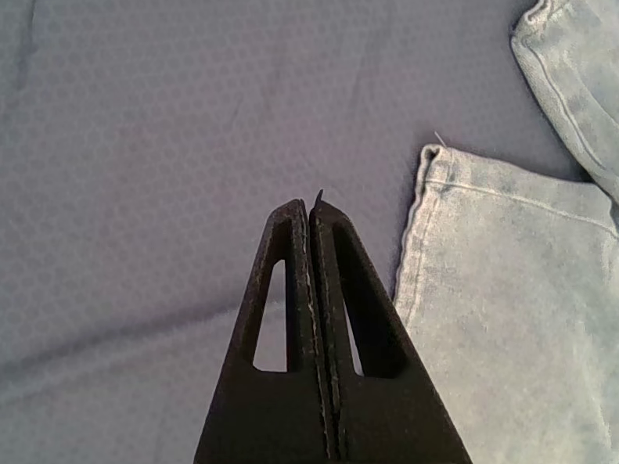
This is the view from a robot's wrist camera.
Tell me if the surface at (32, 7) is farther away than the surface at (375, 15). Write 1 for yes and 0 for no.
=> 0
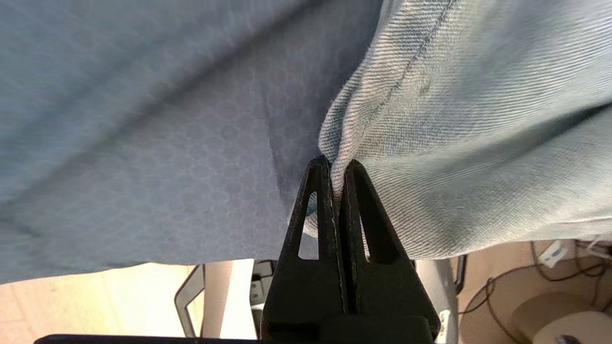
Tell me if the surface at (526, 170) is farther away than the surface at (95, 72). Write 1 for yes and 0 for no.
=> 1
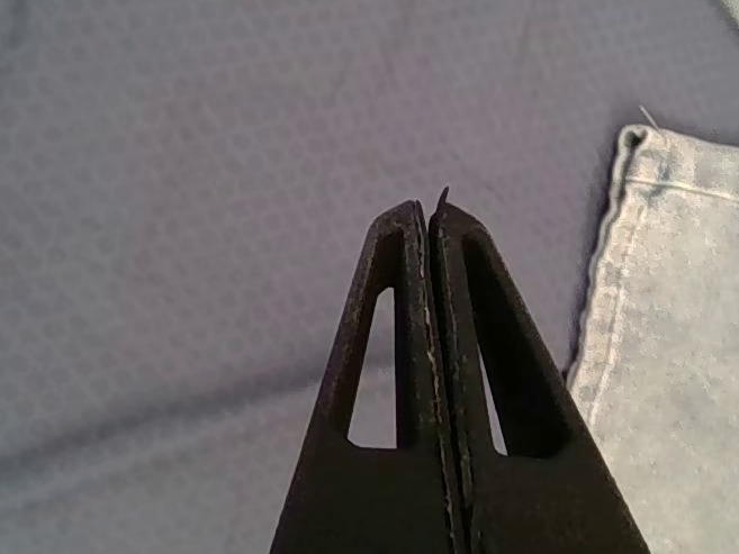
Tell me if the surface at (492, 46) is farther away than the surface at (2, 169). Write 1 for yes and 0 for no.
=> 1
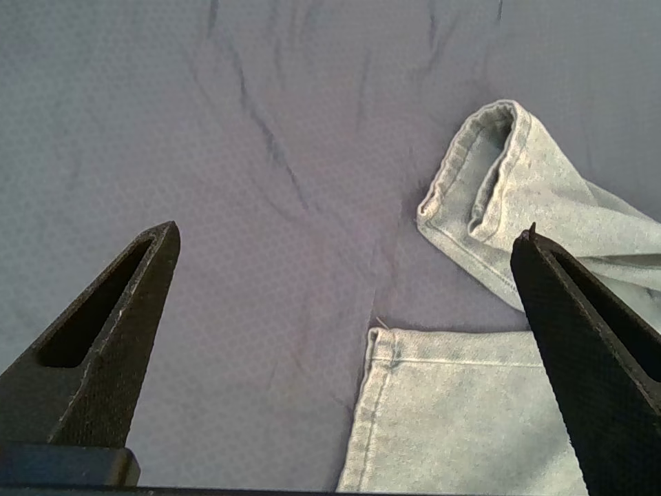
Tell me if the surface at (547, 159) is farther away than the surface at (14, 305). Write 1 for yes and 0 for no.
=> 1
